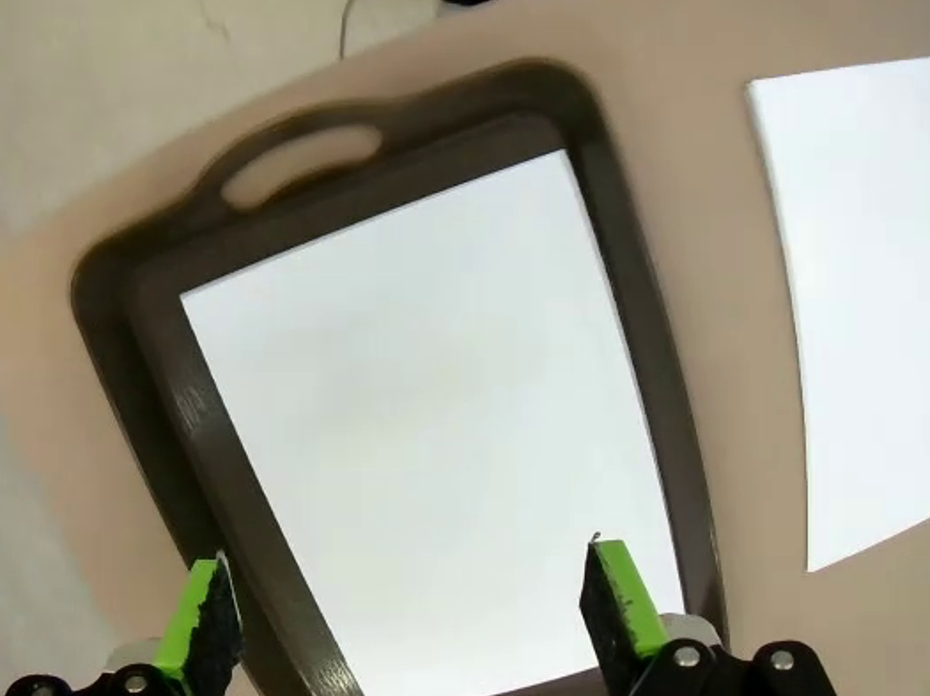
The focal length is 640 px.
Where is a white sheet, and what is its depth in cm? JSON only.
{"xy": [420, 367], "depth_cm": 32.7}
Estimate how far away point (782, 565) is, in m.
0.328
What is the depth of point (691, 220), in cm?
29.2
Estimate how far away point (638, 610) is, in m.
0.109
